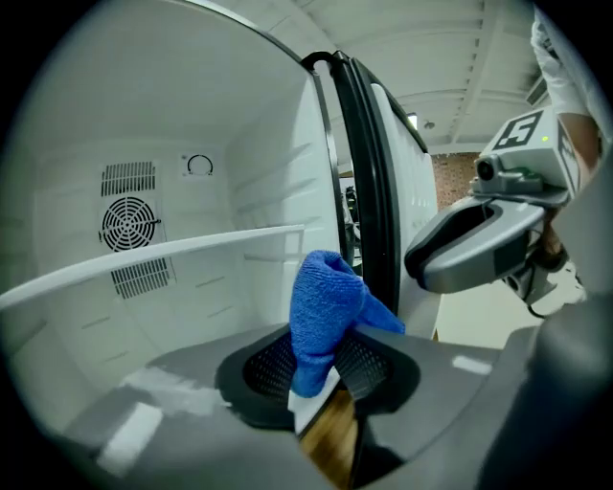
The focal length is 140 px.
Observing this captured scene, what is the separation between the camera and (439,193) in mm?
2528

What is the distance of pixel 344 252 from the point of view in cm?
15.3

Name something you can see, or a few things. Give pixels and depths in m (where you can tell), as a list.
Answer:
- fan vent (127,221)
- blue cloth (326,307): 0.079 m

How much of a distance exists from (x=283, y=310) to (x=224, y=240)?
16.5cm

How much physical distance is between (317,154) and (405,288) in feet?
0.599

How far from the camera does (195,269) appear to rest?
206 millimetres

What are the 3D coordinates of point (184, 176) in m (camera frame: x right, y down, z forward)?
(-0.211, -0.120, 0.179)

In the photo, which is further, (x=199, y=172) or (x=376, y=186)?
(x=199, y=172)

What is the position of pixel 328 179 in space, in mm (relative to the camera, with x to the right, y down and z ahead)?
(17, -71, 139)

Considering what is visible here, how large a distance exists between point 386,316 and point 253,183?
0.757 ft

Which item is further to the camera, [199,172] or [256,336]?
[199,172]

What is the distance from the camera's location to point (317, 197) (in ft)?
0.472

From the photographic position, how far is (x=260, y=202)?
0.196 meters

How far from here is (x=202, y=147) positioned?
0.194 m

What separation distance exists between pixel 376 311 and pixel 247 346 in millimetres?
88

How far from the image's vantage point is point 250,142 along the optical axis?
18.5cm

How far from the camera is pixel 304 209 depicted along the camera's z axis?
0.155m

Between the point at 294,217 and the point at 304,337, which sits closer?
the point at 304,337
